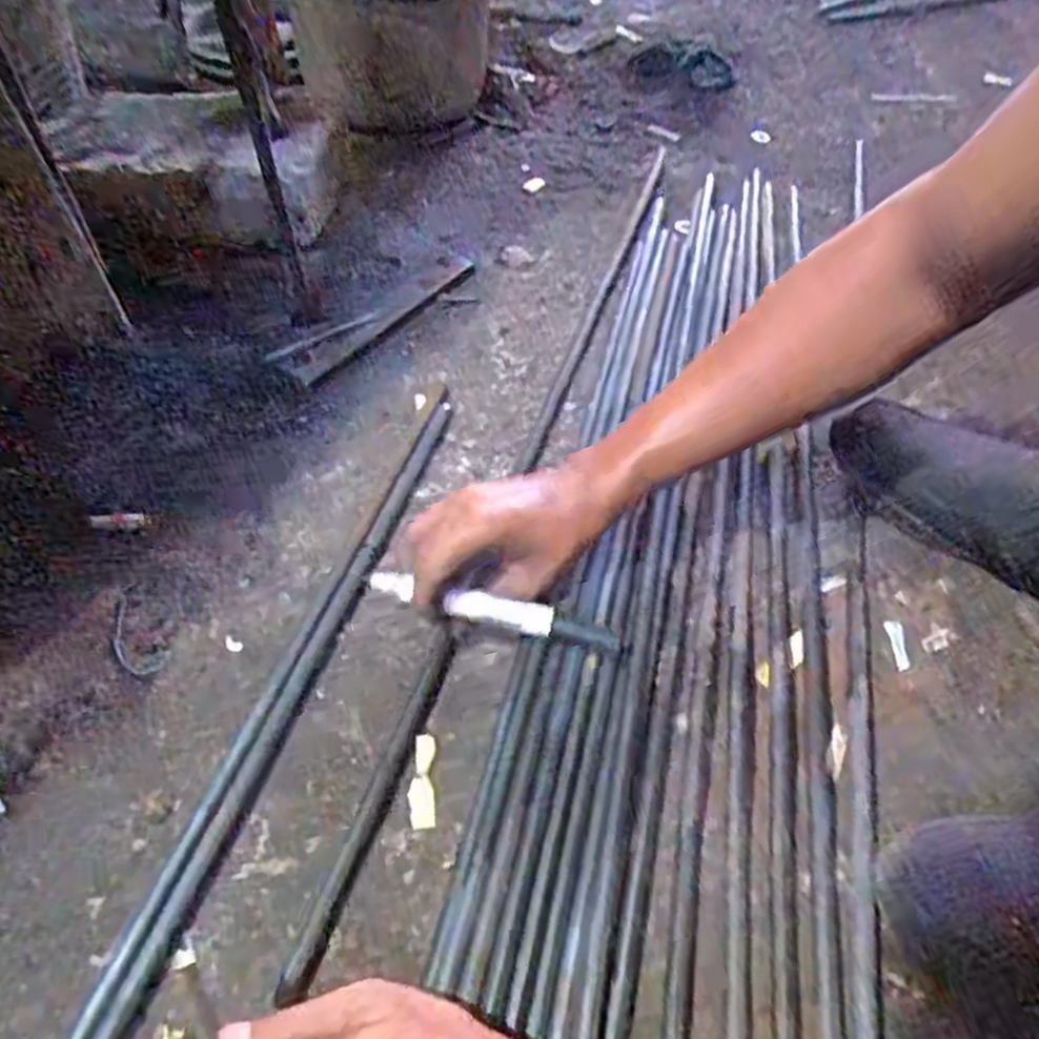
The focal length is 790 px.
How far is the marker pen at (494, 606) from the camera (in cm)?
48.1
